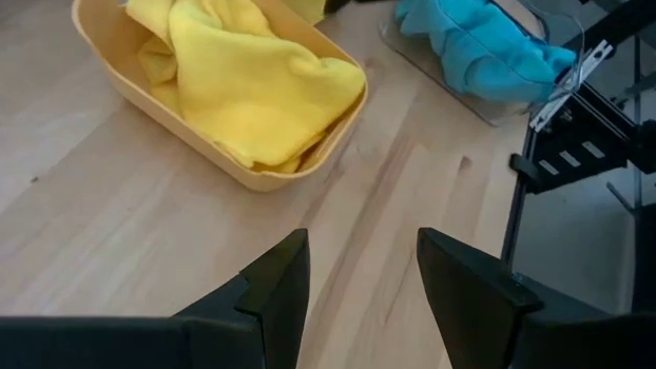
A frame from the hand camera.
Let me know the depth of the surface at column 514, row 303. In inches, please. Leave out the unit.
2.4
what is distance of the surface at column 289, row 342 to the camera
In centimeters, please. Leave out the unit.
8.0
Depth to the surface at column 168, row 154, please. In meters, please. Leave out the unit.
0.297
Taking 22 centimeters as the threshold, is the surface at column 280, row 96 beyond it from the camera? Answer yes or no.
Yes.
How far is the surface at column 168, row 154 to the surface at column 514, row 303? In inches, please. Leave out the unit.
11.7
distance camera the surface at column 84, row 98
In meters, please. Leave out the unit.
0.287
